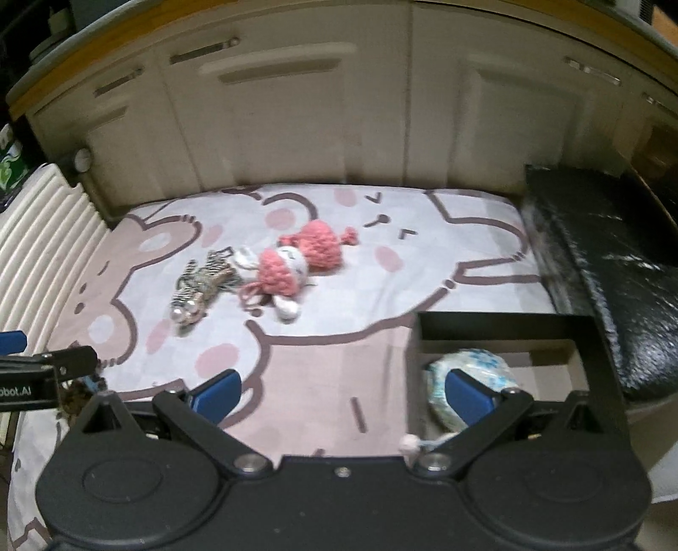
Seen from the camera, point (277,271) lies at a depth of 327 mm.
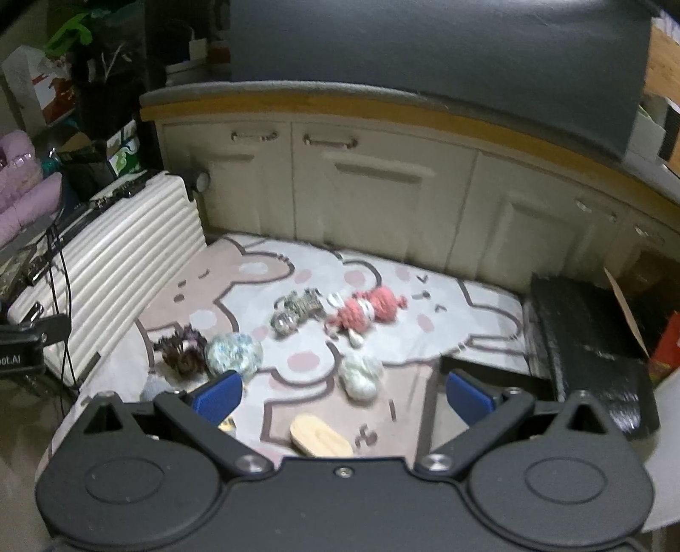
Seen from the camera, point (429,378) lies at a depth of 476 mm.
